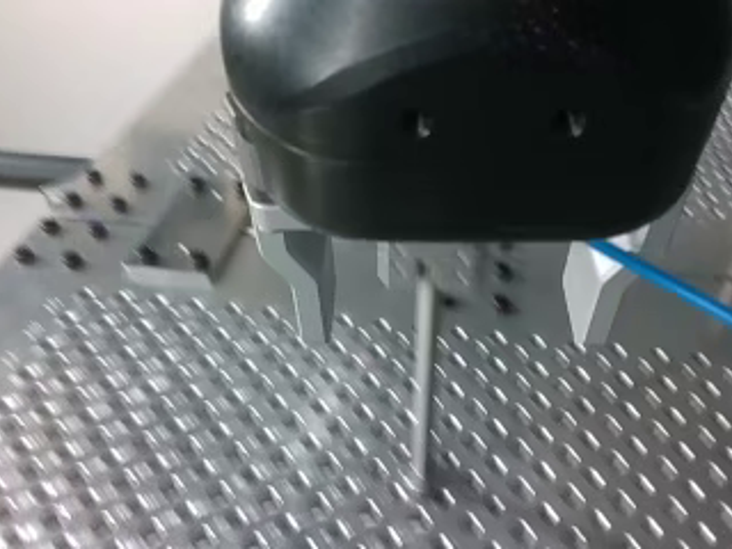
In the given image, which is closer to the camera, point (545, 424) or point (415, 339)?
point (545, 424)

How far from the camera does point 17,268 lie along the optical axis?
0.402 metres

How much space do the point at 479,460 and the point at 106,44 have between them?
165.5cm

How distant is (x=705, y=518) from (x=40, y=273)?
356mm

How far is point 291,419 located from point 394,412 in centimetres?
4.6

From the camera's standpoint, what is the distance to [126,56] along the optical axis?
66.50 inches

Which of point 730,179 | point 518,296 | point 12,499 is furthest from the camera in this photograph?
point 730,179

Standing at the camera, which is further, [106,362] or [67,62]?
[67,62]

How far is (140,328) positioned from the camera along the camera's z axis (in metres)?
0.362

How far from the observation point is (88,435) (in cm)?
30.7

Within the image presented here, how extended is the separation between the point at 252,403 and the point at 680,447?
19.1 cm

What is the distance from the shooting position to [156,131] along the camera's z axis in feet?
1.758

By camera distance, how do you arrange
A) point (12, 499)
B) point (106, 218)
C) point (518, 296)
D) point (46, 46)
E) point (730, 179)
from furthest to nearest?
point (46, 46)
point (730, 179)
point (106, 218)
point (518, 296)
point (12, 499)

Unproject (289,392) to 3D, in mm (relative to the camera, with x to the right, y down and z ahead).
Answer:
(-36, 55, 325)

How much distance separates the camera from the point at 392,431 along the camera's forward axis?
30.6cm

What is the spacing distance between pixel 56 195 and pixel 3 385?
17.4 cm

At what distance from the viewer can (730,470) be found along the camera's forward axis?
28.5 cm

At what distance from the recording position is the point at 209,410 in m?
0.317

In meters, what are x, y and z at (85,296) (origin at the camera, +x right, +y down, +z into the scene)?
(-0.151, 0.012, 0.384)

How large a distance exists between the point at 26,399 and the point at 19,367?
0.076ft

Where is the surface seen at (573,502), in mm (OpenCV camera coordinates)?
(83, 92, 274)

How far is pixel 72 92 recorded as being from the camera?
5.836ft

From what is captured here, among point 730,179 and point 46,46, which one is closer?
point 730,179
